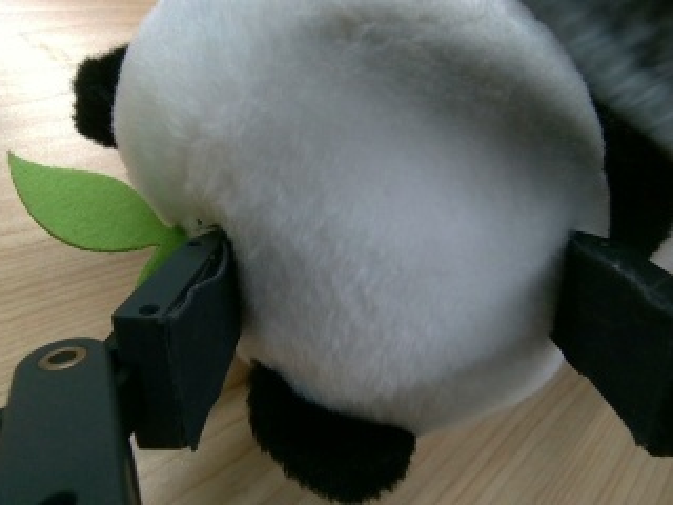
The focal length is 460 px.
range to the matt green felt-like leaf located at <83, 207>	16.7 cm
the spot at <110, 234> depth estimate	16.3 cm
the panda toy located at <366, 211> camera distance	7.3 cm
